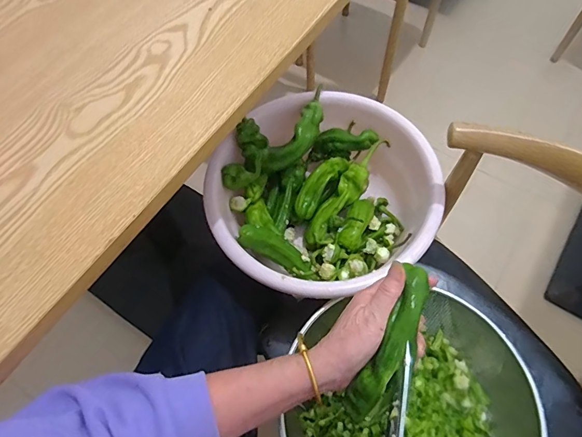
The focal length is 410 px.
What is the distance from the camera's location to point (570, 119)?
4.465 feet

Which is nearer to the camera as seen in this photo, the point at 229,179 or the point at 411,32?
the point at 229,179

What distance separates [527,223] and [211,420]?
43.45 inches

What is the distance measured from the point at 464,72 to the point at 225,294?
1338mm

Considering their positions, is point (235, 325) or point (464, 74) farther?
point (464, 74)

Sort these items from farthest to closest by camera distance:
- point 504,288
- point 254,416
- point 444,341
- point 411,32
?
point 411,32, point 504,288, point 444,341, point 254,416

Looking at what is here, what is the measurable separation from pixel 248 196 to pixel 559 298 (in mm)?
865

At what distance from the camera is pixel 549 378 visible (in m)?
0.57

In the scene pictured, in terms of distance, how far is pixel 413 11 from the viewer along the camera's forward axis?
1.33 meters

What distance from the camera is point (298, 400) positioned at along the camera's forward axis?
36.4cm

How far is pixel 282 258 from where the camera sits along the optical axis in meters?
0.58

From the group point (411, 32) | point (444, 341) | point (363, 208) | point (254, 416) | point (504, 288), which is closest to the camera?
point (254, 416)

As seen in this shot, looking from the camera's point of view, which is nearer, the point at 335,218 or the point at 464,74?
the point at 335,218

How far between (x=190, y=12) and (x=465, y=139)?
363 mm

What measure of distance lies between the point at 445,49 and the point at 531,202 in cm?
71.5

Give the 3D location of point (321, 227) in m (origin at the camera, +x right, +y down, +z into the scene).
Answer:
(0.048, 0.014, 0.649)

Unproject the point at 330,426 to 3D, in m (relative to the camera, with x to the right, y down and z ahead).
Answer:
(0.050, 0.264, 0.516)

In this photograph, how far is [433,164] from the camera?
595 millimetres

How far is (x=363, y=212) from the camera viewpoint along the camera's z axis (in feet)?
2.09

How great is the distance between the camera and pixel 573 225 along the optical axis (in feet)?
3.71

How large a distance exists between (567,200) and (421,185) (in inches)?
33.65

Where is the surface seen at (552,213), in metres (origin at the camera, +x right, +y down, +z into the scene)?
(0.751, -0.016, 1.167)

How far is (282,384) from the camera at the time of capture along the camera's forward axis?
36.0 cm
